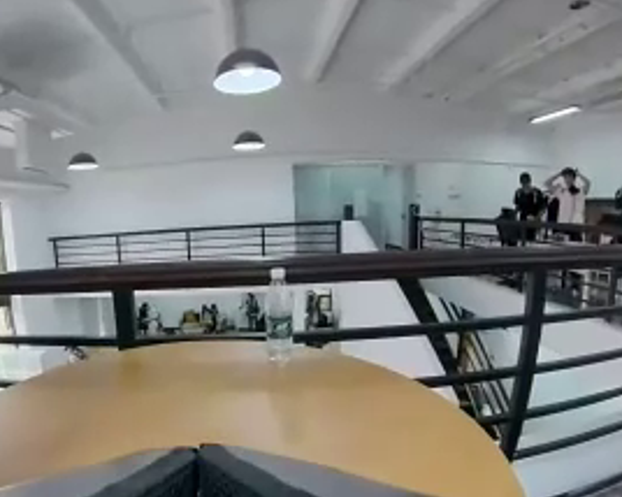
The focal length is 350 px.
Depth of the spot at <73, 391> from the viewer? Round it.
Roughly 0.6 m
What's the range from the camera to the spot at <351, 15>? Round it.
Roughly 4.3 m
Would the spot at <117, 179> be farther from the viewpoint than the spot at <305, 15>? Write 1 for yes and 0 for no.
1
I'd like the distance from the camera to the spot at <186, 310>. Round it.
Roughly 5.3 m
is the spot at <268, 270> more distant from the lens than the spot at <326, 368>
Write 1 for yes and 0 for no.
1
